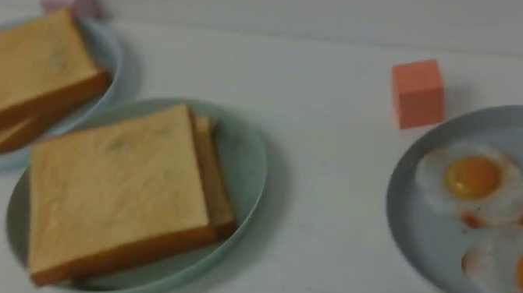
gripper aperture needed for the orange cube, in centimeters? Something like 3.8 centimetres.
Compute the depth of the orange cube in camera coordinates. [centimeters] Around 52.7 centimetres.
